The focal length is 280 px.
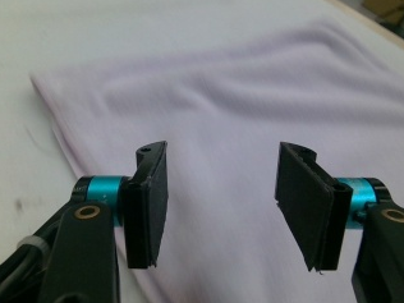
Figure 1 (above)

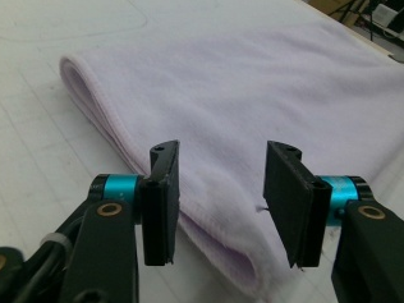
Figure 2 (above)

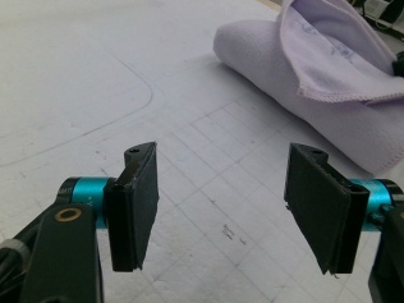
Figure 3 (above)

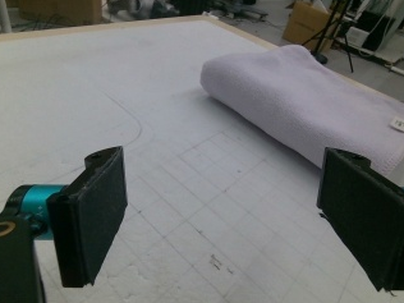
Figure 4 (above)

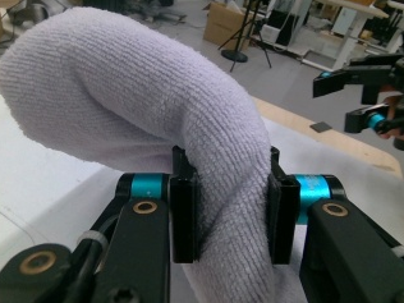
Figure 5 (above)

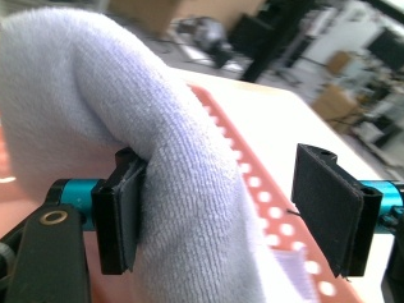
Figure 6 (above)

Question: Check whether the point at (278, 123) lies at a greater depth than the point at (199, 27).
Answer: no

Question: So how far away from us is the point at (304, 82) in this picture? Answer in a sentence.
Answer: The point at (304, 82) lies at roughly 385.3 centimetres from the camera.

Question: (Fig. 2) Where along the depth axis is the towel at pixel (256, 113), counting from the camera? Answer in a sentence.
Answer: From where the picture was taken, the towel at pixel (256, 113) is about 21.0 centimetres away.

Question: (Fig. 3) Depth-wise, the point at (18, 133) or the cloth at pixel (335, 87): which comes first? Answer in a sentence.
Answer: In the comparison between the point at (18, 133) and the cloth at pixel (335, 87), the closer to the camera is the point at (18, 133).

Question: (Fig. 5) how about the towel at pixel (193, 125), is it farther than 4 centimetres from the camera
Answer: yes

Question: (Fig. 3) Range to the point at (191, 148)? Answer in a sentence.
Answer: The distance between the lens and the point at (191, 148) is 20.1 centimetres.

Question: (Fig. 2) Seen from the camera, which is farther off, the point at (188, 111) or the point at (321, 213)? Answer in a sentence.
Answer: For the point at (188, 111) versus the point at (321, 213), the deeper object is the point at (188, 111).

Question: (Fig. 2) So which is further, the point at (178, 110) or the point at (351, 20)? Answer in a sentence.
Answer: Of the point at (178, 110) and the point at (351, 20), the one sitting further away is the point at (351, 20).

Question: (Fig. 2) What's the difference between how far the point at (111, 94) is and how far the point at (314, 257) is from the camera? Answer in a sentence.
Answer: The point at (111, 94) is farther from the camera than the point at (314, 257) by 9.4 centimetres.

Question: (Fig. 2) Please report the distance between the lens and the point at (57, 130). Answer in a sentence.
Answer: The distance from the camera to the point at (57, 130) is 16.0 centimetres.

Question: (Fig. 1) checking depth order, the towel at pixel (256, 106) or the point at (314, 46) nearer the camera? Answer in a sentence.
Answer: Between the towel at pixel (256, 106) and the point at (314, 46), the lens is nearest to the towel at pixel (256, 106).

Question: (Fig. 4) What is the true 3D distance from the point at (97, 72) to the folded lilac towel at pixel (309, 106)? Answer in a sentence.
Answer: The Euclidean distance from the point at (97, 72) to the folded lilac towel at pixel (309, 106) measures 22.4 centimetres.

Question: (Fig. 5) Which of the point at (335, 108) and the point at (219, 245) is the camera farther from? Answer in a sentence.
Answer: Of the point at (335, 108) and the point at (219, 245), the one with the larger depth is the point at (335, 108).

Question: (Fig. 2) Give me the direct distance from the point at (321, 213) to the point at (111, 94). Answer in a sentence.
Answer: The distance from the point at (321, 213) to the point at (111, 94) is 13.9 centimetres.

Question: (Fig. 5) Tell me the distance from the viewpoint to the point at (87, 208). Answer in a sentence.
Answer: The point at (87, 208) has a depth from the camera of 22.8 centimetres.

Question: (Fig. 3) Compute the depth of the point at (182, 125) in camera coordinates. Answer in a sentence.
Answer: The estimated depth of the point at (182, 125) from the camera is 21.6 centimetres.

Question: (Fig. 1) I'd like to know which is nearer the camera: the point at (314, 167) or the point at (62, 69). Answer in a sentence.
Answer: In the comparison between the point at (314, 167) and the point at (62, 69), the closer to the camera is the point at (314, 167).

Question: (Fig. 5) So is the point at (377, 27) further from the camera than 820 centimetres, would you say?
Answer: no

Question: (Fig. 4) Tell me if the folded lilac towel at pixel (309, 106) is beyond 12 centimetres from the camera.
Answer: yes

